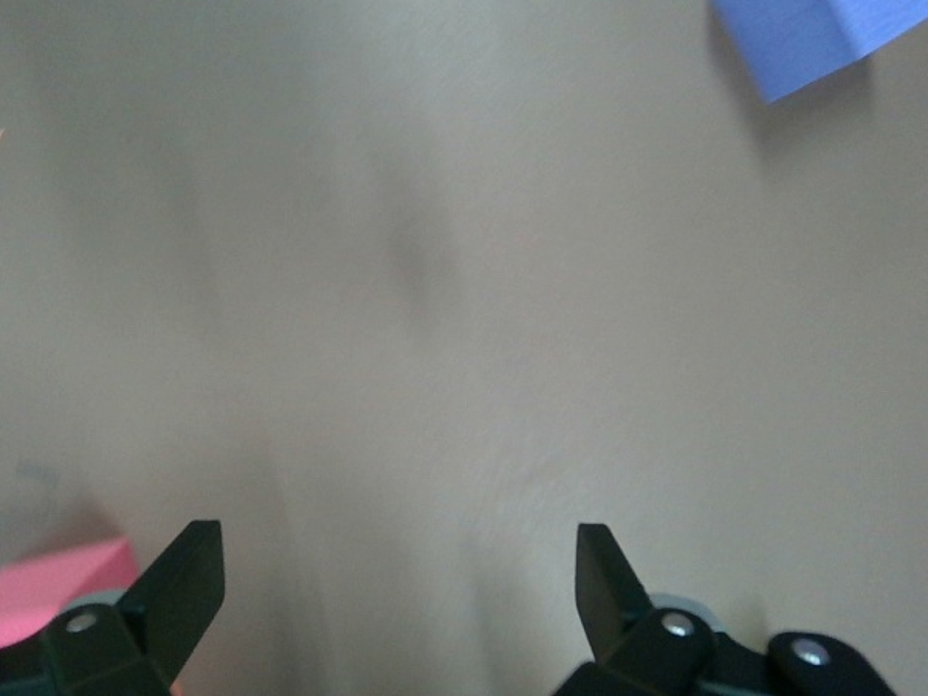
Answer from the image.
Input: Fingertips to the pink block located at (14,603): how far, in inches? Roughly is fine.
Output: 7 inches
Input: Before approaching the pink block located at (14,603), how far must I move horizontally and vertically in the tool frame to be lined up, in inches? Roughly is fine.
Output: left by 6 inches, down by 2 inches
